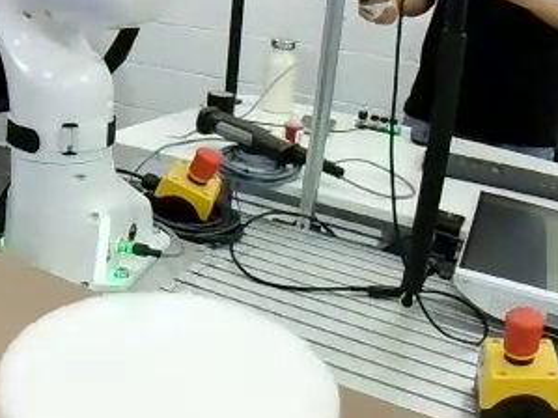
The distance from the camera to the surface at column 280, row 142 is 104.2 cm.
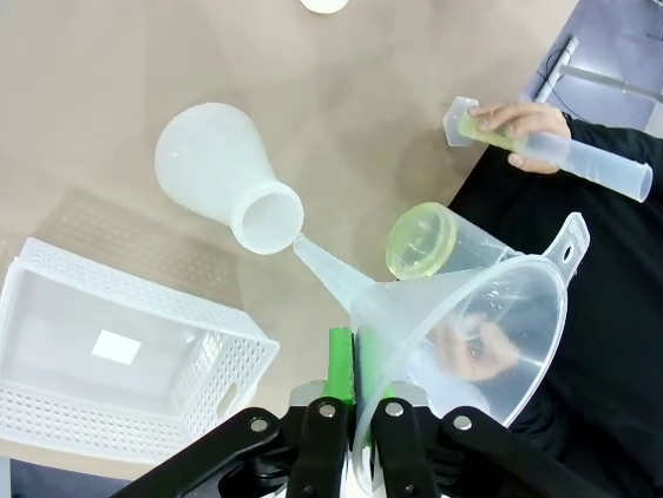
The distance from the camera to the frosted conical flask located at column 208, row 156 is 31.2 cm.
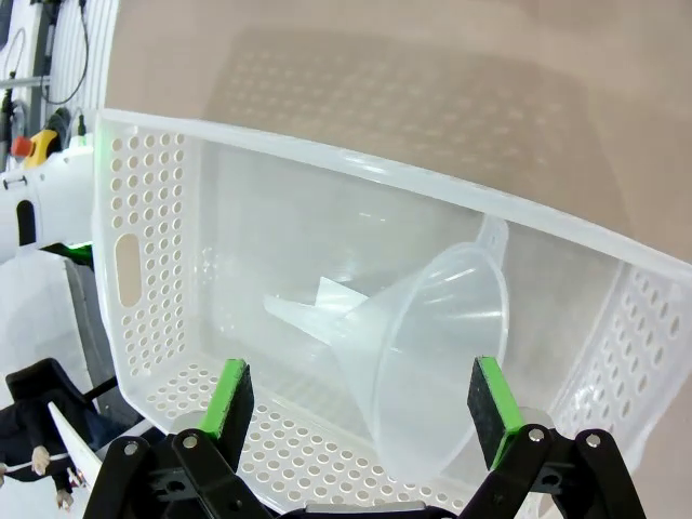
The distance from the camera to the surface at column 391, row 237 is 20.3 cm.
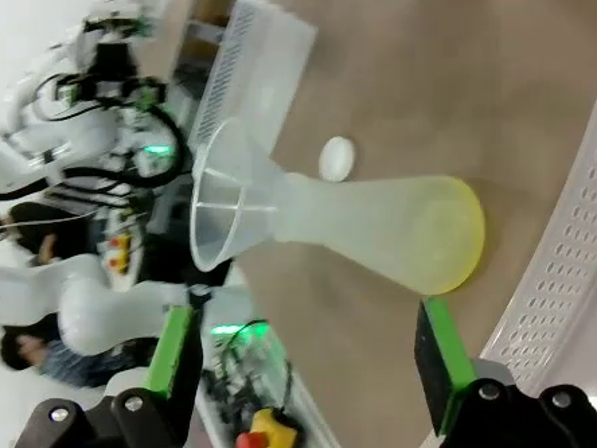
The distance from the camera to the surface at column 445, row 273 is 37.3 cm.
